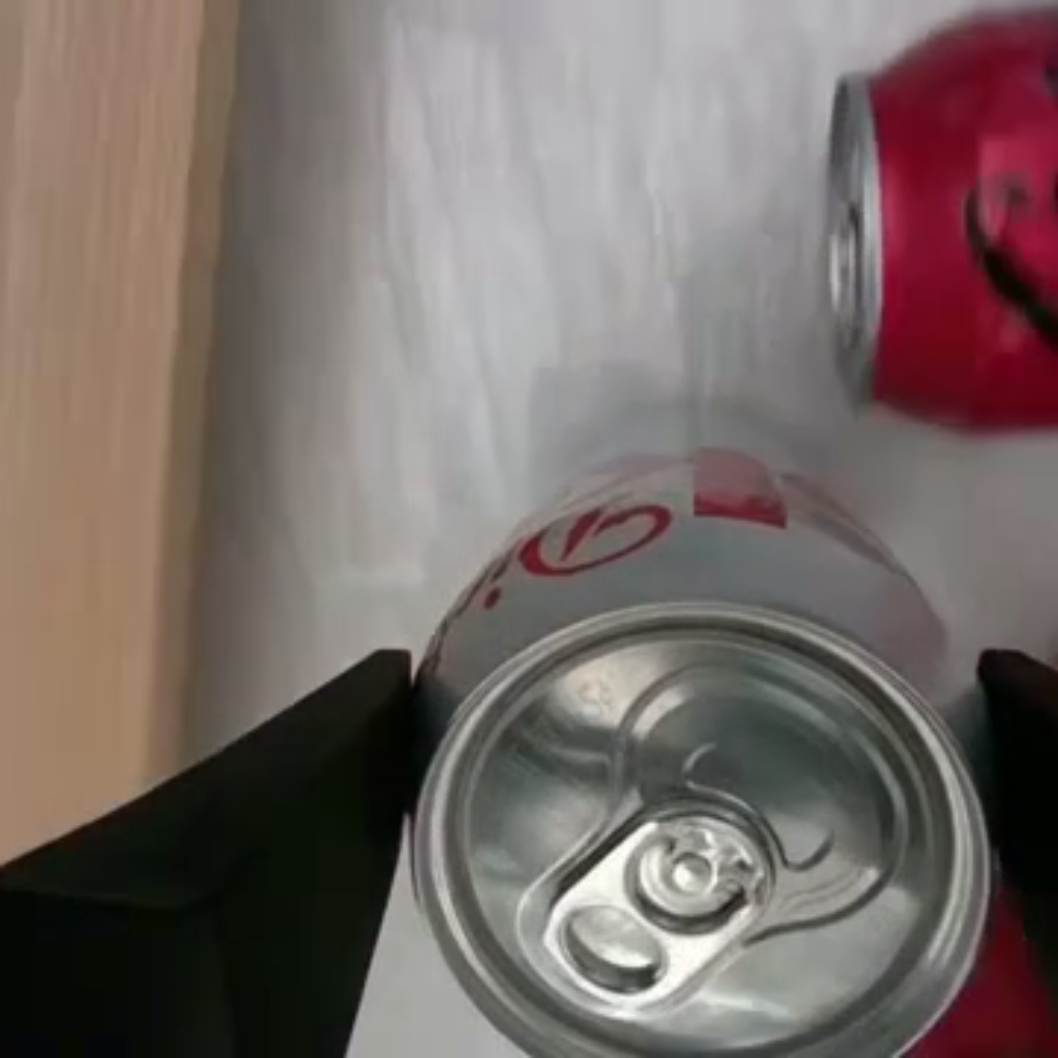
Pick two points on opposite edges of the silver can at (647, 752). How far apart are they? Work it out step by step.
Actual size: about 4.7 cm
Opposite edges: (434, 750), (963, 755)
Size in the image = sqrt((963 - 434)^2 + (755 - 750)^2) = 529 px
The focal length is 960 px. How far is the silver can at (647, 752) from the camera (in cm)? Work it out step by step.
Depth = focal length * actual size / size in the image = 960 * 4.7 / 529 = 8.5 cm
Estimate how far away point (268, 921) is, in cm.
7.1
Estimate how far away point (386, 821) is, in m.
0.10
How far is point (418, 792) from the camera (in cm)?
9.7
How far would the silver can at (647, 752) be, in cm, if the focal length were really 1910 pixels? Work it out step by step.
Depth = focal length * actual size / size in the image = 1910 * 4.7 / 529 = 17.0 cm
